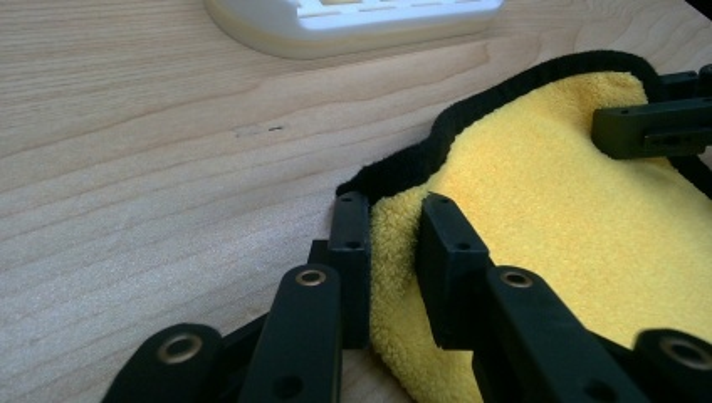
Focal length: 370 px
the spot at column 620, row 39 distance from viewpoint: 10.4 in
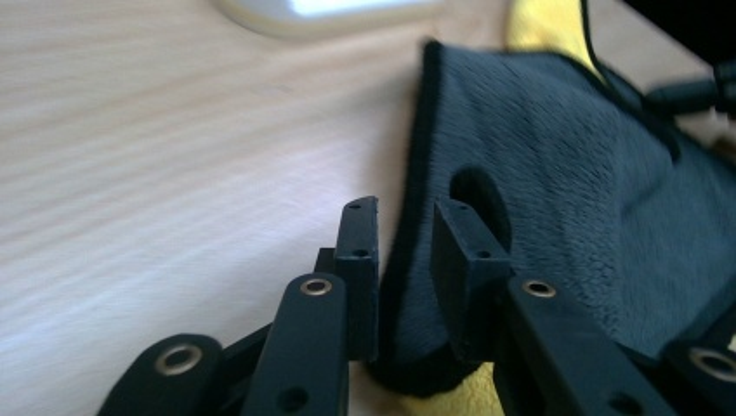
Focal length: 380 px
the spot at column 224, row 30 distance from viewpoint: 7.3 in
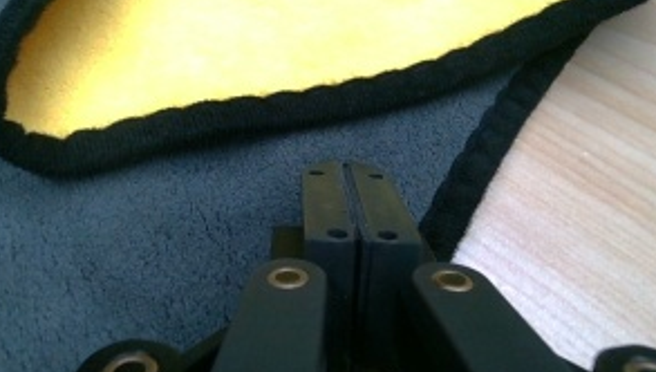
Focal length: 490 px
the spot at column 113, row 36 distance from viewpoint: 4.5 in
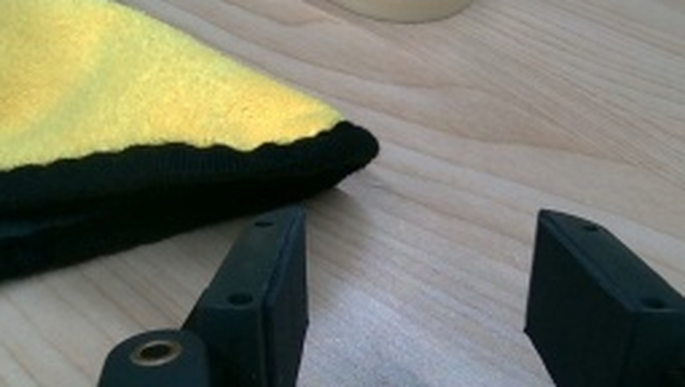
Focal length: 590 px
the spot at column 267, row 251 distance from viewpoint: 3.4 in
